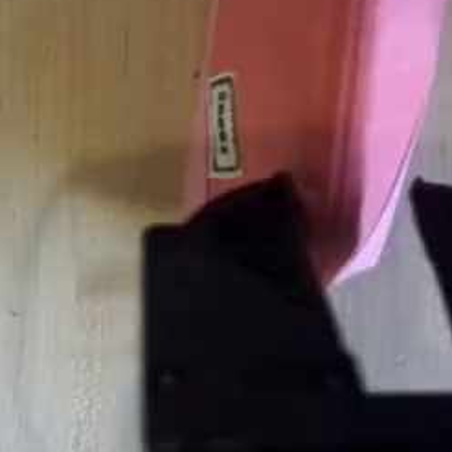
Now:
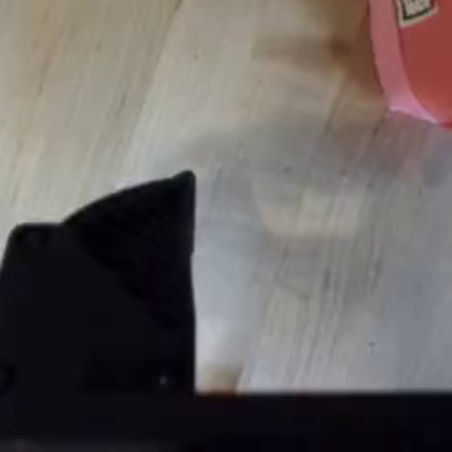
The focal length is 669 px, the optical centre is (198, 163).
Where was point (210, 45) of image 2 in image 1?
[26, 294]
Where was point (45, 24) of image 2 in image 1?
out of view
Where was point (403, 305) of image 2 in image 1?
out of view
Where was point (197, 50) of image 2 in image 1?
[13, 304]
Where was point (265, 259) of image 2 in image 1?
out of view
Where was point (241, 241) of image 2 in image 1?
out of view
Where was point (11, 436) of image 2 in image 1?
on the gripper
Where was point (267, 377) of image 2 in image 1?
out of view
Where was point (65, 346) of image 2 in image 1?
on the gripper
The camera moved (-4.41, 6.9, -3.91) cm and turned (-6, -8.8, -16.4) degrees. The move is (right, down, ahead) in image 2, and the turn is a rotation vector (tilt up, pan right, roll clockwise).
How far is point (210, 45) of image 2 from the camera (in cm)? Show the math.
Same point in image 1: (26, 294)
Lens distortion: small
Corrected for the turn = (26, 294) rotated by (6, 8.8, 16.4) degrees = (114, 183)
Shift in y = 183 − 45 = 138 px
Pixels from centre = 183 − 163 = 20 px
Depth = (focal length × move down − pixels from centre × move ahead) ÷ shift = (669 × 6.9 − 20 × (-3.91)) ÷ 138 = (4616.1 − (-78.2)) ÷ 138 = 4694.3 ÷ 138 = 34.0 cm
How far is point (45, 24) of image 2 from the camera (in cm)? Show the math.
Same point in image 1: out of view, so can't triangulate
Depth by eye ≈ 36.2 cm
